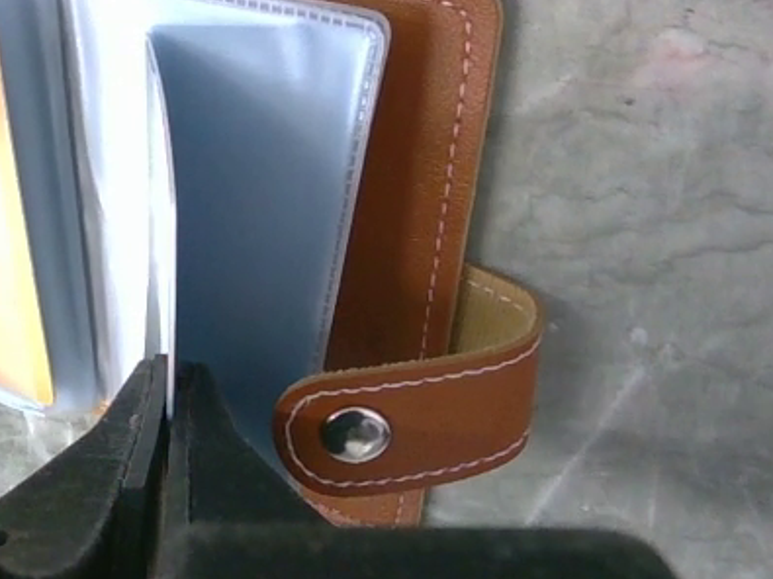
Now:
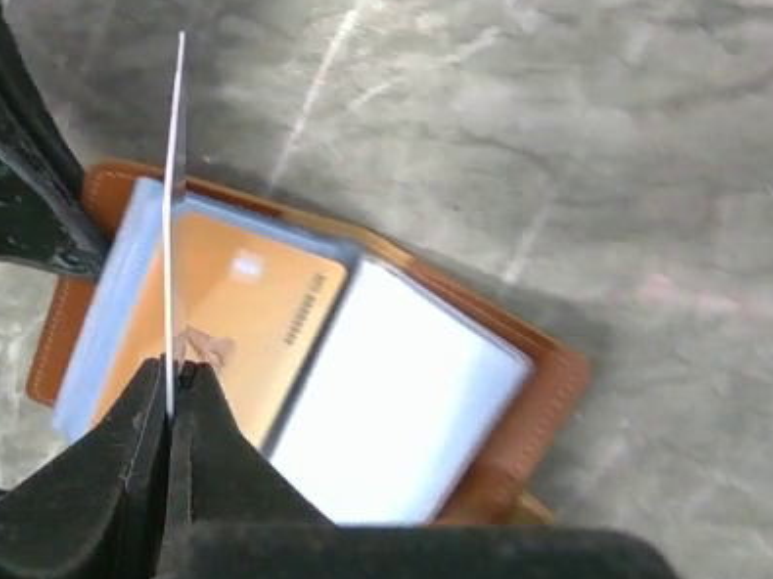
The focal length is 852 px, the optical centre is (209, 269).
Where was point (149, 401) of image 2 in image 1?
on the gripper
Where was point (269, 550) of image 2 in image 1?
on the gripper
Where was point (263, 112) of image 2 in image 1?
out of view
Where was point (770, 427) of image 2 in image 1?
out of view
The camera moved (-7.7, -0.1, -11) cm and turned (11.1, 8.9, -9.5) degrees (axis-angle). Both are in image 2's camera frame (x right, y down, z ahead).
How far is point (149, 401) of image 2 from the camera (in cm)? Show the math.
In image 1: it moves with the camera, so can't triangulate
Depth by eye ≈ 11.8 cm
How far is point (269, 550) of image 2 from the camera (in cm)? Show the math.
In image 1: it moves with the camera, so can't triangulate
Depth by eye ≈ 3.2 cm
